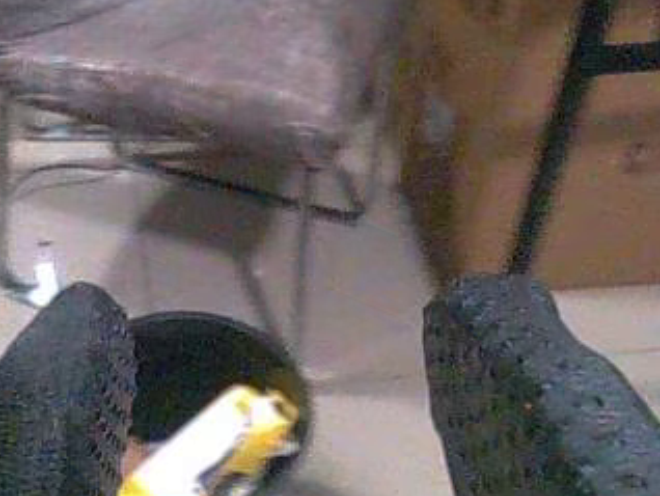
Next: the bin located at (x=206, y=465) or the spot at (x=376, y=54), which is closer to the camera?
bin located at (x=206, y=465)
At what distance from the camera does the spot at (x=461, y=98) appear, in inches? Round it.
47
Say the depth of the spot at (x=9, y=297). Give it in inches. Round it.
48
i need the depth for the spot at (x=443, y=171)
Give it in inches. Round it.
50
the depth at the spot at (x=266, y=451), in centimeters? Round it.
83
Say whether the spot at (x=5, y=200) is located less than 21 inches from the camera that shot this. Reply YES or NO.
NO
